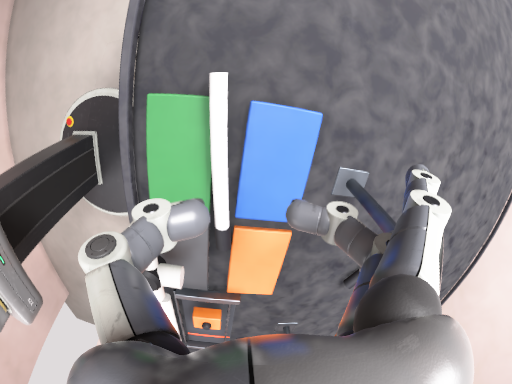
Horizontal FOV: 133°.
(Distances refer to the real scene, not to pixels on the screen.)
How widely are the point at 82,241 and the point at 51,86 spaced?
1140mm

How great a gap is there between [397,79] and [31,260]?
2.50 metres

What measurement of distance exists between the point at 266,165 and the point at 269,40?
172mm

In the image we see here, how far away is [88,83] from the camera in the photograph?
82.7 centimetres

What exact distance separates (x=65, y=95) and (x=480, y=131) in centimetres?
172.0

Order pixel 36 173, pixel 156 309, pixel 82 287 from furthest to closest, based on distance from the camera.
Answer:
pixel 82 287 → pixel 36 173 → pixel 156 309

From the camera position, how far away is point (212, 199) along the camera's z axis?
33.9 cm

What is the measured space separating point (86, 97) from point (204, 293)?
2.812 ft

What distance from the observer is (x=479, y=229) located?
44.9 centimetres

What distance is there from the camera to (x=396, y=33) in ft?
0.73

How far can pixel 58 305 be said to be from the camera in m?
1.43

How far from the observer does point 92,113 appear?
0.68 metres

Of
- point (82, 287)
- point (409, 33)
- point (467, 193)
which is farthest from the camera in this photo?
point (82, 287)

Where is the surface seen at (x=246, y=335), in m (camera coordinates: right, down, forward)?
(-0.029, 0.430, 0.564)

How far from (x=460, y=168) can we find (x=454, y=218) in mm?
153

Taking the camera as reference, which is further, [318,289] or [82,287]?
[82,287]

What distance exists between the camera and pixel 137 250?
9.8 cm

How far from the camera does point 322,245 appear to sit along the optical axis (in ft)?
1.31

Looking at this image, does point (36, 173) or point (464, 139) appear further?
point (36, 173)

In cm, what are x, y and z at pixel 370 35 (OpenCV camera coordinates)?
(16.3, -22.3, 22.8)

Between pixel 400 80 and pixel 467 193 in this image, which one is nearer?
pixel 400 80

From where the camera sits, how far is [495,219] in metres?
0.44

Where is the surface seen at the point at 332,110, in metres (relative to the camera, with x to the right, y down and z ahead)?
(0.108, -0.115, 0.283)
